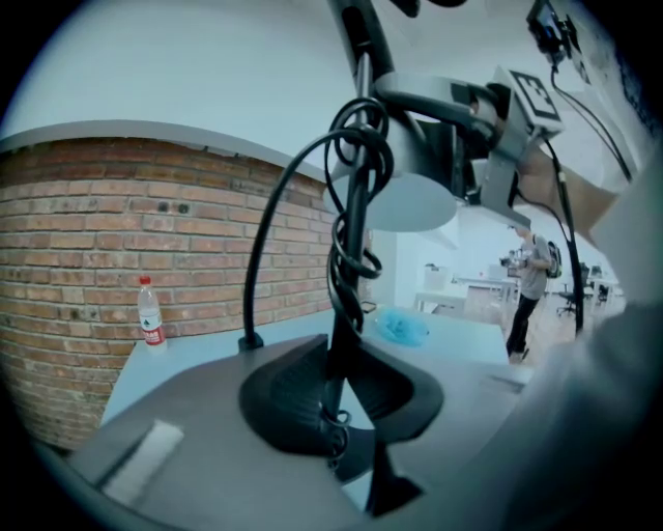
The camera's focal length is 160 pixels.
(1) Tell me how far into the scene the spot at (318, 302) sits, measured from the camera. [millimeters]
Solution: 797 mm
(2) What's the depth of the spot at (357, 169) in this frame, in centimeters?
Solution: 9.9 cm
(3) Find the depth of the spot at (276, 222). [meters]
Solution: 0.626 m
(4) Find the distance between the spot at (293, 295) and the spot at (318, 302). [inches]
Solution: 6.1 in
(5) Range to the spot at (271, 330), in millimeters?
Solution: 568 mm
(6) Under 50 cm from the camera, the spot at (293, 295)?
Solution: no
